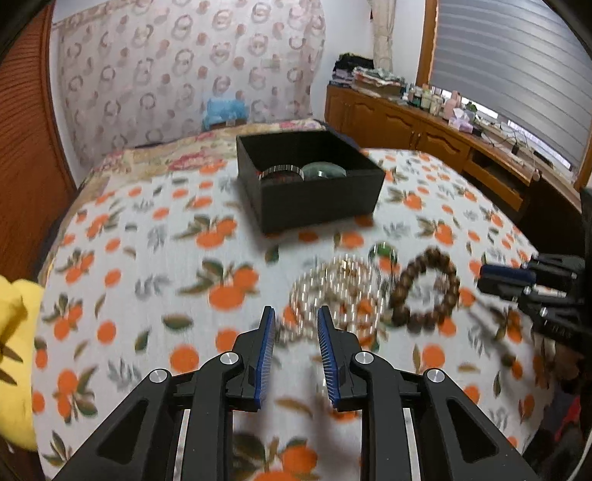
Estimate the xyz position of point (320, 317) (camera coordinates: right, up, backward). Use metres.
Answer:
(0.012, -0.037, -0.110)

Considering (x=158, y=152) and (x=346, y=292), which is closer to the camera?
(x=346, y=292)

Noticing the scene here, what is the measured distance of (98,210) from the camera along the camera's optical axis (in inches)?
9.48

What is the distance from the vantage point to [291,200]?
20.2 centimetres

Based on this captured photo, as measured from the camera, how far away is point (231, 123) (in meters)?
1.689

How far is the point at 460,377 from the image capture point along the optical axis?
0.125m

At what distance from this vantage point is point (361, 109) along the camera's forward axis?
167.3 centimetres

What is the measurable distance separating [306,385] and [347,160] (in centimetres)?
24.7

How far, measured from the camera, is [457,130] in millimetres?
1048

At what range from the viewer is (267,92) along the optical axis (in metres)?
1.784

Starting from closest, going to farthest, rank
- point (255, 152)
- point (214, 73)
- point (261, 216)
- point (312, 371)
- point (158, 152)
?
point (312, 371) → point (261, 216) → point (255, 152) → point (158, 152) → point (214, 73)

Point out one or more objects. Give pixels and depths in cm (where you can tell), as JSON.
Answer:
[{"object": "yellow plush toy", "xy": [9, 354]}, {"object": "pearl necklace", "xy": [336, 293]}, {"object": "wooden cabinet", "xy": [432, 135], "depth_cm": 118.0}, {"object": "silver bangle", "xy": [283, 169]}, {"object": "brown wooden bead bracelet", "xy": [426, 291]}, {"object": "black open box", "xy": [311, 185], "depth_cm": 19.8}]

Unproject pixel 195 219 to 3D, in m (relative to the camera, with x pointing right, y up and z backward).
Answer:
(-0.106, 0.023, -0.233)

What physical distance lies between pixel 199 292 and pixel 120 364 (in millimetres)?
88

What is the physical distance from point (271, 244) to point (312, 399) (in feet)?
0.445

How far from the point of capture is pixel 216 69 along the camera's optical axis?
1495 millimetres

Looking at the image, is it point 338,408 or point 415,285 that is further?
point 415,285

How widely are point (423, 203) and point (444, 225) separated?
4.7 cm
